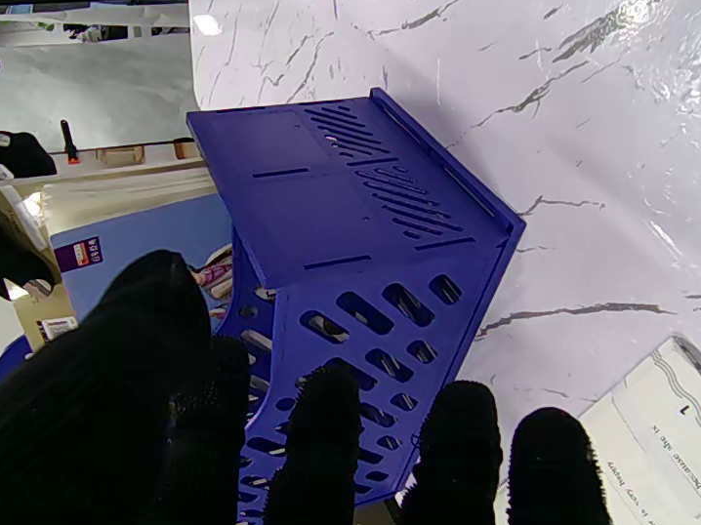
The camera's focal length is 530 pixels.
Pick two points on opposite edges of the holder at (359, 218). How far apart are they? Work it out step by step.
Real size: about 28.6 cm
Opposite edges: (347, 98), (395, 490)
Size in pixels = sqrt((395 - 347)^2 + (490 - 98)^2) = 395 px
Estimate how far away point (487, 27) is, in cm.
24.6
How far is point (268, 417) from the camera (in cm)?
29.8
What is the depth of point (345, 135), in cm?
31.1
